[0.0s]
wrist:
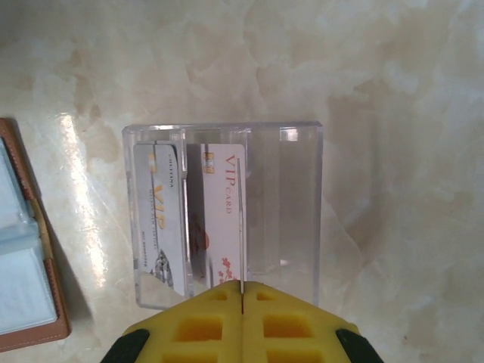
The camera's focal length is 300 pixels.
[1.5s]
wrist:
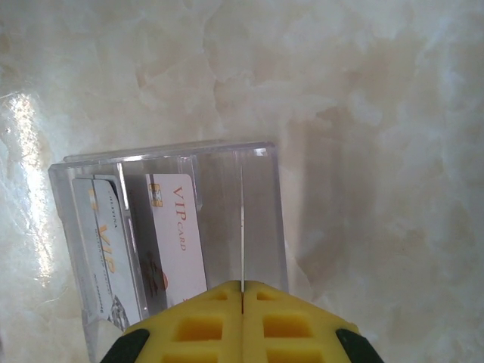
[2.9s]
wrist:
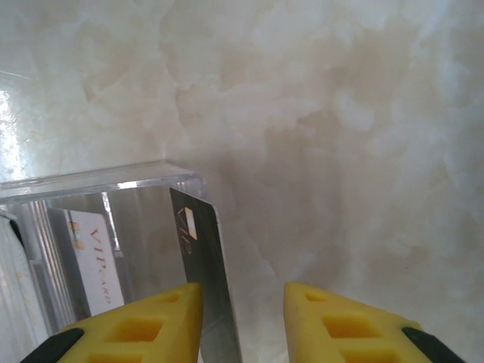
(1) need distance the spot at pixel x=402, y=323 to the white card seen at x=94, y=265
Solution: Approx. 10.3 cm
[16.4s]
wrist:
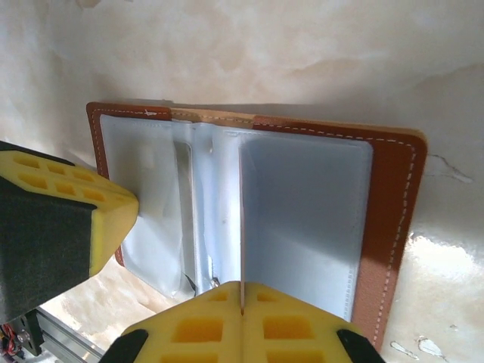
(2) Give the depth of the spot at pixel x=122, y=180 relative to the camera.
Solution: Approx. 16.1 cm
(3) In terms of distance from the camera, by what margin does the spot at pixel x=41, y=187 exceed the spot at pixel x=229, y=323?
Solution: Approx. 5.3 cm
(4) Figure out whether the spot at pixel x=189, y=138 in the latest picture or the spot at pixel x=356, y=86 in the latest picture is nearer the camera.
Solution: The spot at pixel x=356, y=86 in the latest picture
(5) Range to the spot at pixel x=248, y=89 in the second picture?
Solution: Approx. 17.6 cm
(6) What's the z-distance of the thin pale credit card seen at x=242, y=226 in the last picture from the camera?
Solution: Approx. 12.8 cm
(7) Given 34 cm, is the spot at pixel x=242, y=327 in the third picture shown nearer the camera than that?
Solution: Yes
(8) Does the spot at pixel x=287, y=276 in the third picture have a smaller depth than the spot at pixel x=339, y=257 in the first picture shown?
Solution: Yes
